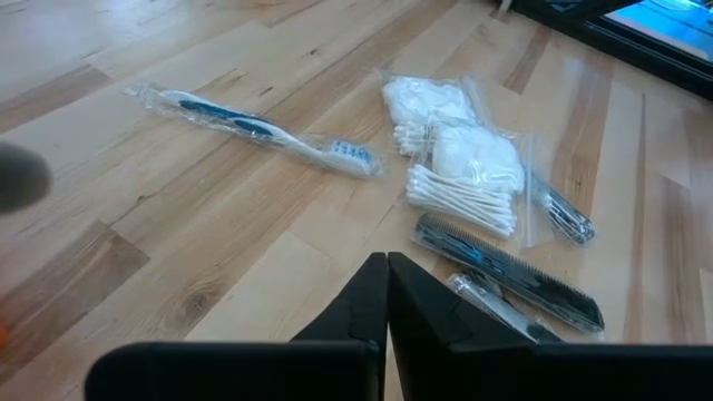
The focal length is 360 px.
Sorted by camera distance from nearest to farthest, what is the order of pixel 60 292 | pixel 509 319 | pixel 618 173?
pixel 60 292 → pixel 509 319 → pixel 618 173

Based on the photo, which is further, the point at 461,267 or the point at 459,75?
the point at 459,75

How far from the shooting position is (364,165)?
25.0 centimetres

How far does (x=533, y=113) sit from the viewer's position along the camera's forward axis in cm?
35.9

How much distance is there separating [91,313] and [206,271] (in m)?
0.053

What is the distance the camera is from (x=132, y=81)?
0.876ft

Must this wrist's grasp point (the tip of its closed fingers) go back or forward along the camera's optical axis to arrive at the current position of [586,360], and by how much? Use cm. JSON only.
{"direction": "back", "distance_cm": 7.5}

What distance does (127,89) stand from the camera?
261mm

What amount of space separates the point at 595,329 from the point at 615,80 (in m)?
0.373

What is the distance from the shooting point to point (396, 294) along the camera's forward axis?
0.086 metres

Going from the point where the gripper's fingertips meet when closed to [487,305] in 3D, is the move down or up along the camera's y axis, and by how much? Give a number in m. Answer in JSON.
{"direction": "down", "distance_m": 0.040}

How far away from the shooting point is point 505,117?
0.344 m

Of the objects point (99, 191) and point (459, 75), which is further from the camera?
point (459, 75)

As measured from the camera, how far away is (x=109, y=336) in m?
0.164

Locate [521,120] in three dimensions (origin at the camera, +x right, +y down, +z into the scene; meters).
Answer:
(0.157, -0.080, 0.346)

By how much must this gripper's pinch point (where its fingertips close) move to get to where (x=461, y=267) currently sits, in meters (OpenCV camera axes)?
(0.055, 0.021, 0.119)

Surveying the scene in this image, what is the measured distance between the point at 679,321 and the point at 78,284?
0.359 m

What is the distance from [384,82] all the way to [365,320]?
11.92 inches

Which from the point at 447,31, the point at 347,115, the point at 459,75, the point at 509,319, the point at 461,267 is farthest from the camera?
the point at 447,31

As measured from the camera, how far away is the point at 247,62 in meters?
0.310

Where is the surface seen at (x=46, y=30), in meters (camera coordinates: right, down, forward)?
(-0.246, -0.136, 0.281)

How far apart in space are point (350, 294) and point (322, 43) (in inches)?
13.05

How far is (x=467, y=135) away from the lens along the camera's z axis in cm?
27.5

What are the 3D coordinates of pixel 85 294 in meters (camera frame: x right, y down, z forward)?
(-0.133, 0.044, 0.173)

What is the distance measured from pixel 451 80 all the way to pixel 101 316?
340 mm

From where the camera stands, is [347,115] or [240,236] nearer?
[240,236]

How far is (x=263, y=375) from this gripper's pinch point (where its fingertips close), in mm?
78
